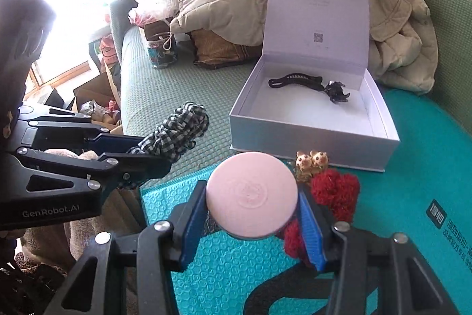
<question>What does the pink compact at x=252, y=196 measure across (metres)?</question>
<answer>0.05 m</answer>
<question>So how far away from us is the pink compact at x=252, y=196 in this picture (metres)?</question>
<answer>0.11 m</answer>
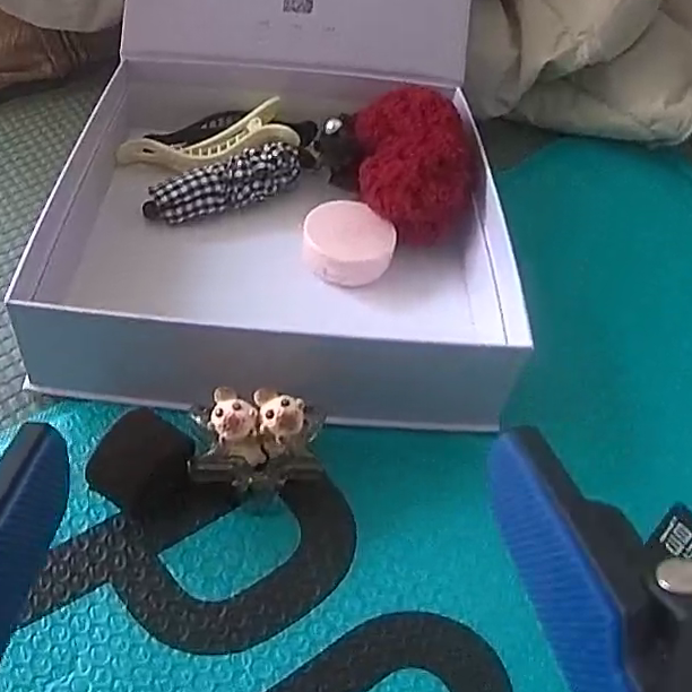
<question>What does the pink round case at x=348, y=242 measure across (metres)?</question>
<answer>0.05 m</answer>
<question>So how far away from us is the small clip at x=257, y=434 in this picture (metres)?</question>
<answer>0.27 m</answer>
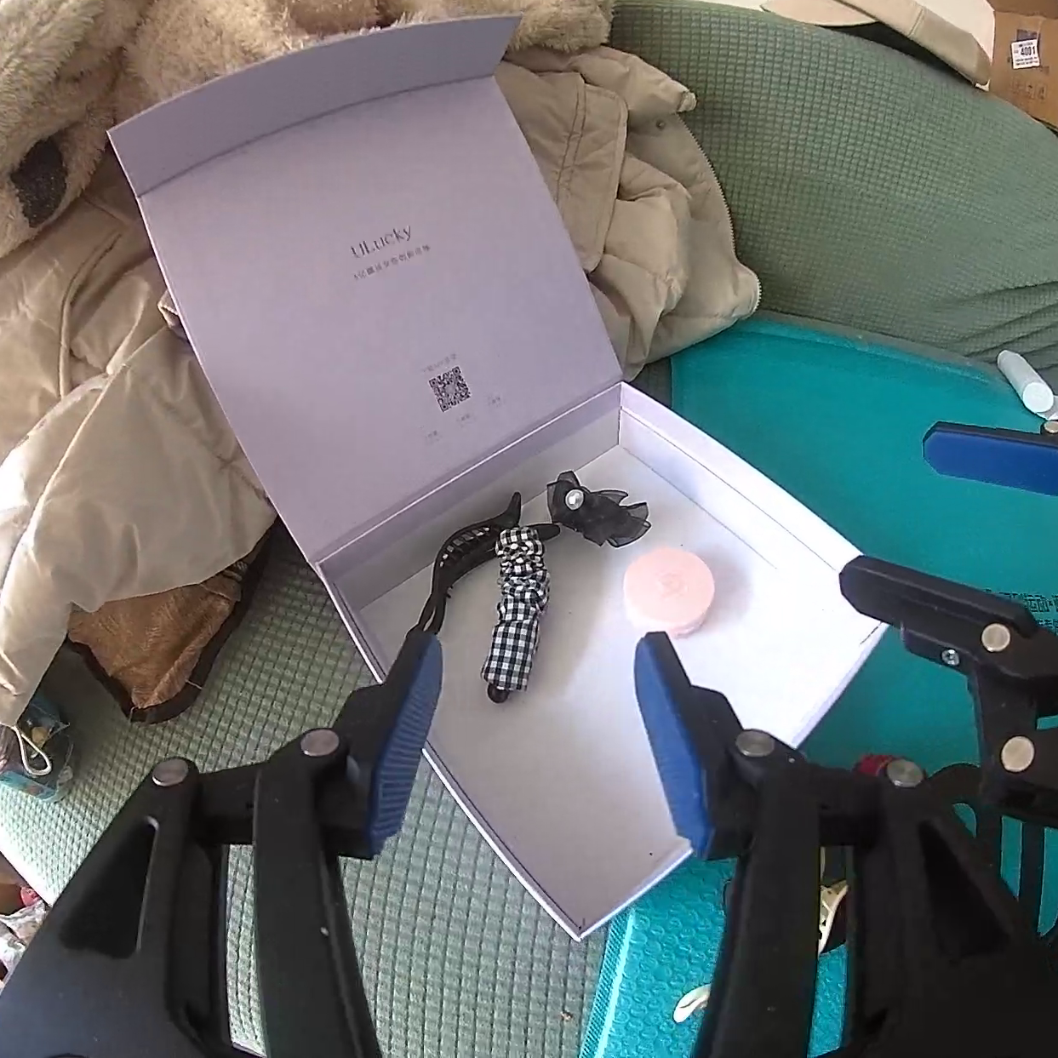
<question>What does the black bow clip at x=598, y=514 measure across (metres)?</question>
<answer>0.03 m</answer>
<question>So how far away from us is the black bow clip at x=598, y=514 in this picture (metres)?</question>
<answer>0.29 m</answer>
